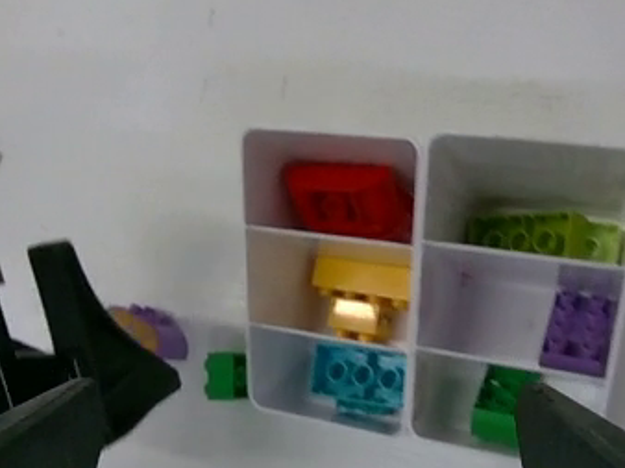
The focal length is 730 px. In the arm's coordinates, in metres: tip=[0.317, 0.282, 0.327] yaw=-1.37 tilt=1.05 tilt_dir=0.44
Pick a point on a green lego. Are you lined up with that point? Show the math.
Green lego: pixel (226, 367)
Going straight down, the gripper lands at: (525, 402)
Error right in the image ≈ -0.183 m
Error up in the image ≈ 0.022 m
Image right, in the arm's axes = (cos(yaw), sin(yaw)) = (cos(-1.37), sin(-1.37)) = (0.199, -0.980)
Image up, in the arm's axes = (-sin(yaw), cos(yaw)) = (0.980, 0.199)
Move = error right × image right + error up × image up = -0.183 × (0.199, -0.980) + 0.022 × (0.980, 0.199) = (-0.015, 0.184) m
Target = tip + move = (0.317, 0.282) + (-0.015, 0.184) = (0.302, 0.466) m
Distance to move = √((-0.015)² + 0.184²) = 0.185 m
Lined up (within 0.02 m)? 0.185 ≥ 0.02, so no
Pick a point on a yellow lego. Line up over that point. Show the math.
Yellow lego: pixel (365, 291)
Going straight down, the gripper lands at: (525, 402)
Error right in the image ≈ -0.087 m
Error up in the image ≈ 0.066 m
Image right, in the arm's axes = (cos(yaw), sin(yaw)) = (cos(-1.37), sin(-1.37)) = (0.199, -0.980)
Image up, in the arm's axes = (-sin(yaw), cos(yaw)) = (0.980, 0.199)
Move = error right × image right + error up × image up = -0.087 × (0.199, -0.980) + 0.066 × (0.980, 0.199) = (0.047, 0.098) m
Target = tip + move = (0.317, 0.282) + (0.047, 0.098) = (0.364, 0.380) m
Distance to move = √(0.047² + 0.098²) = 0.109 m
Already lined up (within 0.02 m)? 0.109 ≥ 0.02, so no
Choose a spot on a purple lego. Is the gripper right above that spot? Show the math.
Purple lego: pixel (579, 333)
Going straight down, the gripper lands at: (525, 402)
Error right in the image ≈ 0.035 m
Error up in the image ≈ 0.037 m
Image right, in the arm's axes = (cos(yaw), sin(yaw)) = (cos(-1.37), sin(-1.37)) = (0.199, -0.980)
Image up, in the arm's axes = (-sin(yaw), cos(yaw)) = (0.980, 0.199)
Move = error right × image right + error up × image up = 0.035 × (0.199, -0.980) + 0.037 × (0.980, 0.199) = (0.043, -0.027) m
Target = tip + move = (0.317, 0.282) + (0.043, -0.027) = (0.360, 0.255) m
Distance to move = √(0.043² + (-0.027)²) = 0.051 m
Lined up (within 0.02 m)? 0.051 ≥ 0.02, so no
